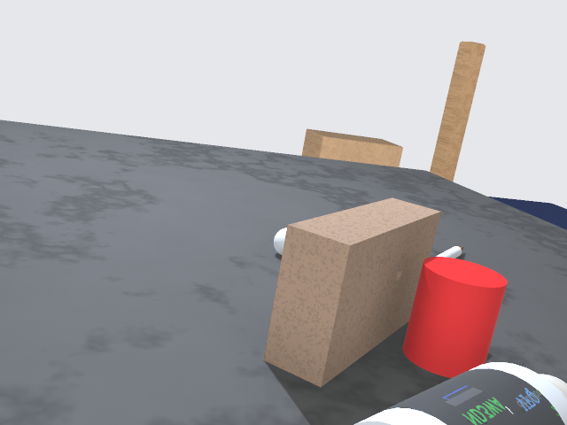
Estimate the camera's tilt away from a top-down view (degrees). ~76°
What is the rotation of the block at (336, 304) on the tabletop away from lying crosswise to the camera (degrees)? ~58°
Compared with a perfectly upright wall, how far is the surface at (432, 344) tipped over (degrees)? ~0°
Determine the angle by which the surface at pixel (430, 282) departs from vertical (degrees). ~0°
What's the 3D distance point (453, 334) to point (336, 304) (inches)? ~3.2 inches
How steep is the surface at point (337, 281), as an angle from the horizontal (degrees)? ~90°
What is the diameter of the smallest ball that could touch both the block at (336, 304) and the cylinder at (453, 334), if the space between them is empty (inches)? ~0.4 inches
